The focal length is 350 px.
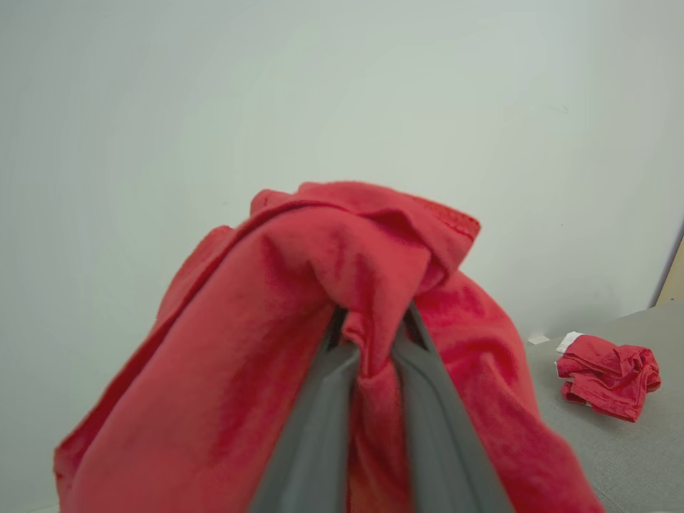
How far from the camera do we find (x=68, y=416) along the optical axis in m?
0.568

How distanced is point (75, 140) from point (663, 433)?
36.77 inches

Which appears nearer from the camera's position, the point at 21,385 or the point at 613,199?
the point at 21,385

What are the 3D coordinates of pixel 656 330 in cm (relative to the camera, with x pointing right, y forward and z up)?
(72.0, 71.6, -16.9)

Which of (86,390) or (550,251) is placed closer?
(86,390)

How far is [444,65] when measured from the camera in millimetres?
679

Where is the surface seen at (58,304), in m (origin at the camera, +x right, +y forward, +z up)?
(-0.418, 0.524, -0.071)

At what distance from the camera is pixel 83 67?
0.464 m

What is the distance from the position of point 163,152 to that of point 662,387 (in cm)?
90.6

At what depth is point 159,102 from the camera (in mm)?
510

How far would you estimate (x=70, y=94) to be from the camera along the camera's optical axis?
46.7 centimetres

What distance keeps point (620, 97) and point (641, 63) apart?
0.117 metres

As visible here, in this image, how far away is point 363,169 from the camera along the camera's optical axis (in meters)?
0.673

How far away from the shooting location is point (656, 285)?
139.7 centimetres

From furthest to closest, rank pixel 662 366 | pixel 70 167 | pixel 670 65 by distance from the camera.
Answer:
pixel 670 65 > pixel 662 366 > pixel 70 167

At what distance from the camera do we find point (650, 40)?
89.7 cm

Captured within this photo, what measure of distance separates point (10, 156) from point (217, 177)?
0.255 meters

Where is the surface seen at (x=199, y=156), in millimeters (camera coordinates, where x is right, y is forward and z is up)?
(-218, 551, 153)

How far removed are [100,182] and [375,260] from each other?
55.6 centimetres

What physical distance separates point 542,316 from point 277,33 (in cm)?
105.6

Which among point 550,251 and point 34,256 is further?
point 550,251

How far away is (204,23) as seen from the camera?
1.656 feet

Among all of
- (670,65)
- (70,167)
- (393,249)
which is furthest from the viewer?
(670,65)
